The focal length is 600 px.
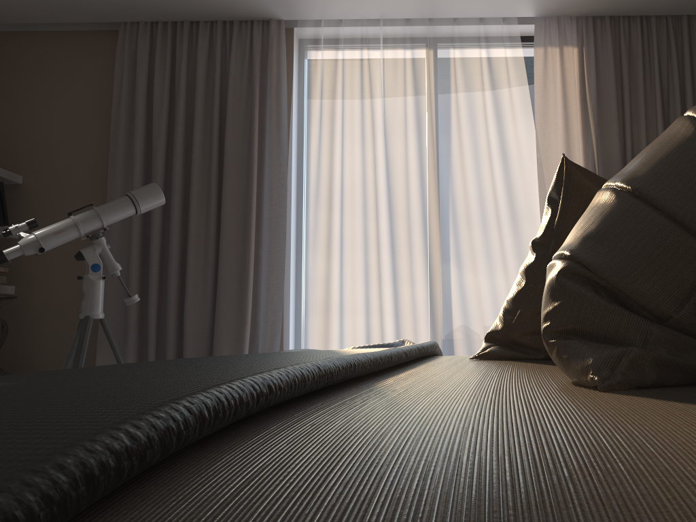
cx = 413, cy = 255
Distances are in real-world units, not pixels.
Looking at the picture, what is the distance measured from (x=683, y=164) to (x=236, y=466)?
596 mm

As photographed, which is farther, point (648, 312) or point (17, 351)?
point (17, 351)

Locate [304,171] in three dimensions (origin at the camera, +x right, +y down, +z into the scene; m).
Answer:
(-0.63, -0.49, 3.48)

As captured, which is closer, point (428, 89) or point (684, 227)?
point (684, 227)

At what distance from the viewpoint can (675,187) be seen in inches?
27.3

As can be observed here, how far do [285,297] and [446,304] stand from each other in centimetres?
91

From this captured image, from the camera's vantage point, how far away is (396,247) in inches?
133

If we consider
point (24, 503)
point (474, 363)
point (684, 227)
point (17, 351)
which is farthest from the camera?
point (17, 351)

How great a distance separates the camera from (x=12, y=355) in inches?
135

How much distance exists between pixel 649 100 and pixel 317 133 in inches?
77.3

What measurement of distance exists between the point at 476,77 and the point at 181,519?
3.48m

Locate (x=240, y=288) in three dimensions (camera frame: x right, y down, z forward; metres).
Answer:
(-0.94, 0.18, 3.25)

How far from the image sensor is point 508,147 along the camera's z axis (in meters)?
3.47

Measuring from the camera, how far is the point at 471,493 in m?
0.29

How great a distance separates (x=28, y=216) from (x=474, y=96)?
2.72 m

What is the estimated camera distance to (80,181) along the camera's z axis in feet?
11.6

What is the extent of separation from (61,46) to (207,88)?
985mm

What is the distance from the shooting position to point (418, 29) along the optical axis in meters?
3.56

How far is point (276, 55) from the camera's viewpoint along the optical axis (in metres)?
3.52

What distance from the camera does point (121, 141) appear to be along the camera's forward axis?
346cm

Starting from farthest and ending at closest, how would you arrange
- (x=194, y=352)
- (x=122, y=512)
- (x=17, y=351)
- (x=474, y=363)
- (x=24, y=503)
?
(x=17, y=351) > (x=194, y=352) > (x=474, y=363) > (x=122, y=512) > (x=24, y=503)

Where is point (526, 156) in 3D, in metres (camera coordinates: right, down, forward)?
(0.66, -0.58, 3.50)

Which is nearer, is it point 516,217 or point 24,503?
point 24,503
